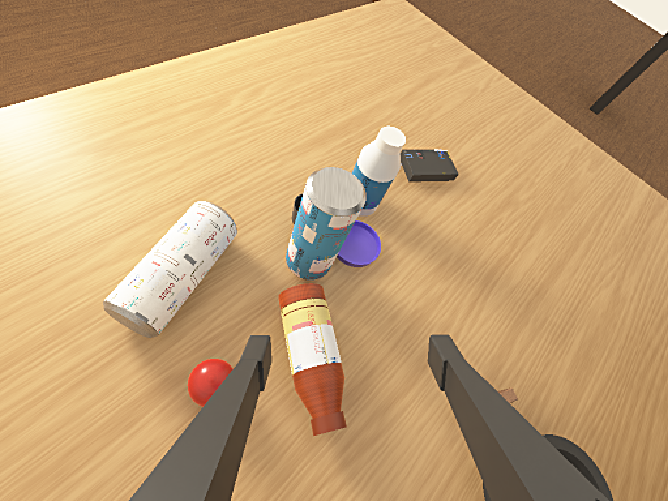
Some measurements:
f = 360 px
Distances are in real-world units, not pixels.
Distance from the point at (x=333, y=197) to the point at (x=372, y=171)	12 cm
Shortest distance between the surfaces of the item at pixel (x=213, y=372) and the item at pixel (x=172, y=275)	4 cm
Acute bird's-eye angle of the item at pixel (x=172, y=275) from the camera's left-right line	65°
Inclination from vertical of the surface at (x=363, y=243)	90°
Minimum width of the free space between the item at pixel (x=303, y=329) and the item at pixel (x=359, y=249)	6 cm
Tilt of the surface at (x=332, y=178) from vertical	90°
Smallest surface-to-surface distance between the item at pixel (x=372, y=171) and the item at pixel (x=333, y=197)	7 cm
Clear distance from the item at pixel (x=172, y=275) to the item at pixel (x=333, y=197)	6 cm
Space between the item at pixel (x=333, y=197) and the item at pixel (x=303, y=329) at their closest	2 cm
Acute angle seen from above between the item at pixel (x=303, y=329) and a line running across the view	76°
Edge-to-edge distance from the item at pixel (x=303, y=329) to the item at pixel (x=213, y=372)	5 cm
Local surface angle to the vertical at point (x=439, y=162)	90°
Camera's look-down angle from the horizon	57°
